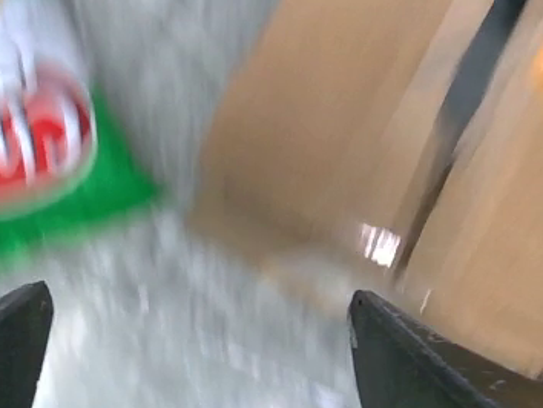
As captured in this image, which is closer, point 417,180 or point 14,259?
point 417,180

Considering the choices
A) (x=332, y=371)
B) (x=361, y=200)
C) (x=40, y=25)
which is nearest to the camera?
(x=361, y=200)

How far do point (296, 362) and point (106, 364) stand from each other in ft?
0.404

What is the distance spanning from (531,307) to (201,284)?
0.210 meters

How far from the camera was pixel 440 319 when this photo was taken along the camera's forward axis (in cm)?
22.7

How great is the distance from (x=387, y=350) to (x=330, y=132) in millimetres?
120

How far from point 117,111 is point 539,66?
0.826ft

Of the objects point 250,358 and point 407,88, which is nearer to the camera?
point 407,88

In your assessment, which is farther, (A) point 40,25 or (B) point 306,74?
(A) point 40,25

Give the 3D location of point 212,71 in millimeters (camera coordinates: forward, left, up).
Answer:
(407, 40, 89)

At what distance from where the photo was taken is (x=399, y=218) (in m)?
0.226

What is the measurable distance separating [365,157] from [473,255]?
0.182 feet

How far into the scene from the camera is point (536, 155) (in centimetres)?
24.3

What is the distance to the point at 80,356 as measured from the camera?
366 mm

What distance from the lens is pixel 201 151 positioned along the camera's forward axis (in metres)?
0.217

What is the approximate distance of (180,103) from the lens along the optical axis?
1.312ft

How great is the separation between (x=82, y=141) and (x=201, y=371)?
16.5 centimetres

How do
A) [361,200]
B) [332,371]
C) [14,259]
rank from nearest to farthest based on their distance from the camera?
[361,200]
[14,259]
[332,371]

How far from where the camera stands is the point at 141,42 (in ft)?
1.313

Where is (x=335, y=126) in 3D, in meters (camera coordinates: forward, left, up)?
(0.226, -0.023, 0.028)

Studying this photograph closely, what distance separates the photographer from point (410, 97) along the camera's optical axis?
23.3cm

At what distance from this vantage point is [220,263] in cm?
39.1

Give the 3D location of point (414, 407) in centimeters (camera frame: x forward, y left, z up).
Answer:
(10.3, -2.4, -3.5)
